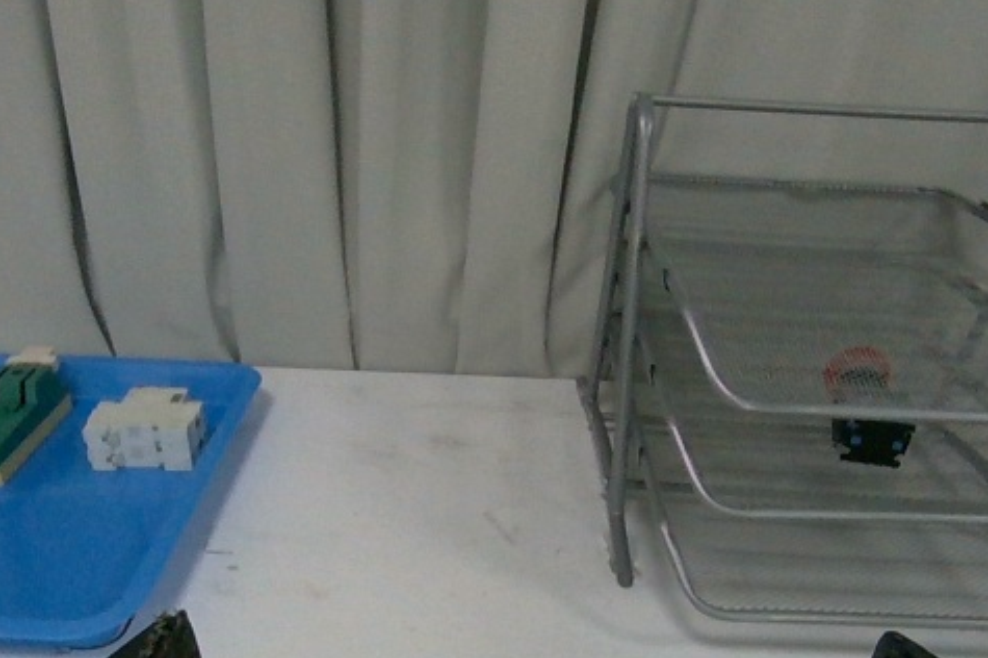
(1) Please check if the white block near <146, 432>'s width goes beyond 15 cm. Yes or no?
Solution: no
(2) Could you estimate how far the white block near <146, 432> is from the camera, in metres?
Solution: 0.593 m
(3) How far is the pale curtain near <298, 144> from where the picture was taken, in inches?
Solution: 24.7 in
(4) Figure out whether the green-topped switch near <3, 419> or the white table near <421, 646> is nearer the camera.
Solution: the white table
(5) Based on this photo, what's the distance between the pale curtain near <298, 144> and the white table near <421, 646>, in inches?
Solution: 15.4 in
